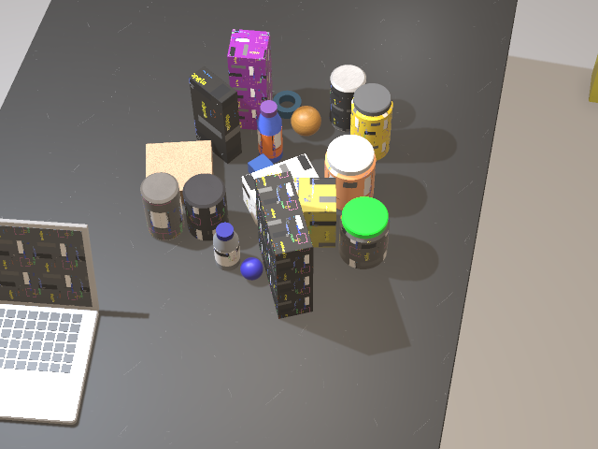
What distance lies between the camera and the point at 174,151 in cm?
221.4

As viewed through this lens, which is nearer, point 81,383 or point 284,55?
point 81,383

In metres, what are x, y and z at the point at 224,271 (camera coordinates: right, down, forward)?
(-0.130, 0.082, 2.117)

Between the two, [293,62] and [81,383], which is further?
[293,62]

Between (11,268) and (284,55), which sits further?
(284,55)

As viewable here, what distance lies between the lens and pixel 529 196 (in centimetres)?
324.9

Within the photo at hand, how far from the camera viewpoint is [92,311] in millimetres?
2061

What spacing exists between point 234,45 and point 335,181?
0.306 meters

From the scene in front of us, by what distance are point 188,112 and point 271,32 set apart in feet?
0.849

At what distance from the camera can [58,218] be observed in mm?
2183

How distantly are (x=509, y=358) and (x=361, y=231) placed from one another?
108.5cm

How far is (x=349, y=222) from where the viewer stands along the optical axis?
6.690 ft

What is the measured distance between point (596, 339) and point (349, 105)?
3.731ft

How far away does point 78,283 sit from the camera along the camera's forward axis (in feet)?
6.630

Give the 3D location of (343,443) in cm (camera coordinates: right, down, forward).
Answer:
(7.1, 35.0, 193.5)

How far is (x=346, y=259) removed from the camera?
2.107 m

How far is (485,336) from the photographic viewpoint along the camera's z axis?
9.890 feet
